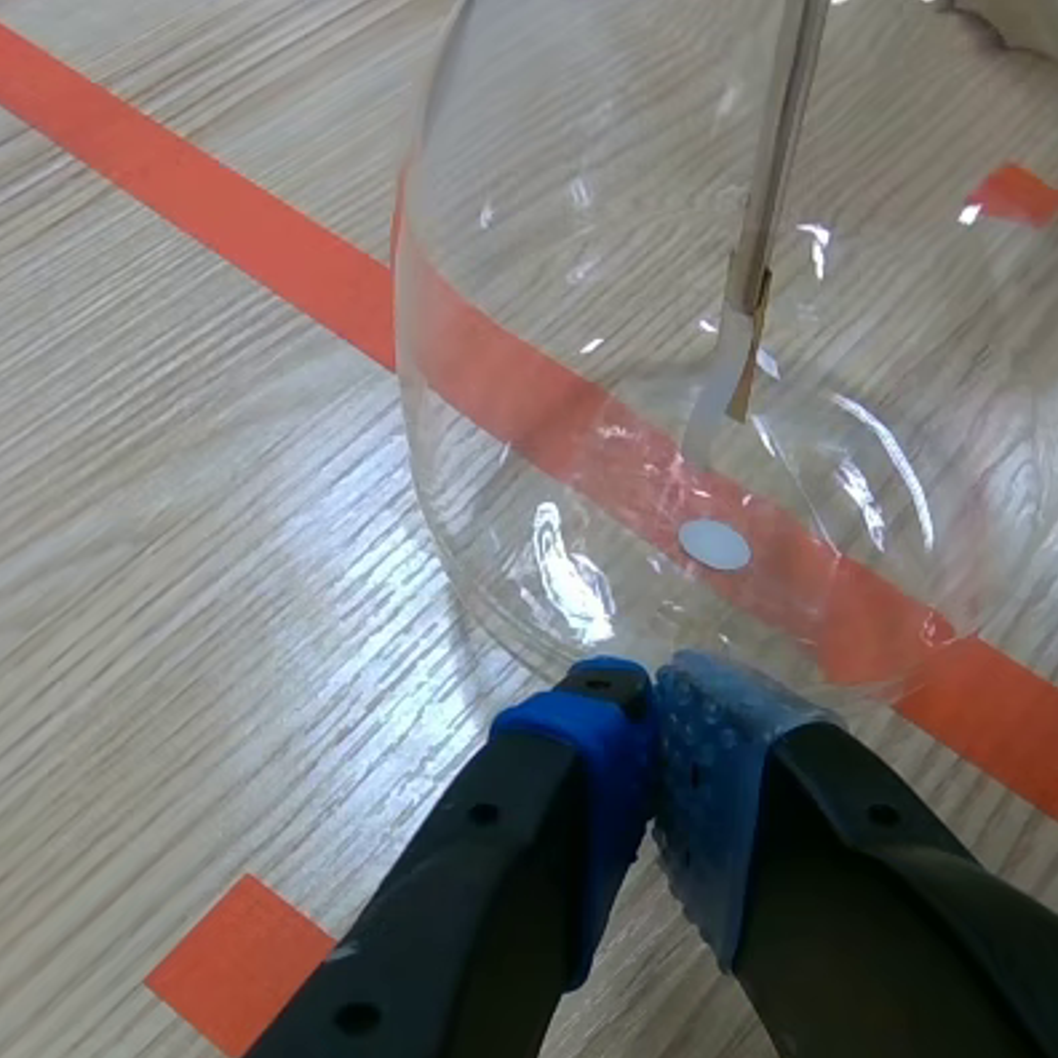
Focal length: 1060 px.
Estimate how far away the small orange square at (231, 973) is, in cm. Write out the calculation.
Actual size ~ 1.9 cm
Endpoints: (190, 1021), (290, 906)
Apparent size = sqrt((290 - 190)**2 + (1021 - 906)**2) = 152 px
Distance = focal length * actual size / apparent size = 1060 * 1.9 / 152 = 13.2 cm
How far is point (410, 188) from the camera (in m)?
0.223
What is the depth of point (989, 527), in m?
0.175
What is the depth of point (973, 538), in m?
0.175
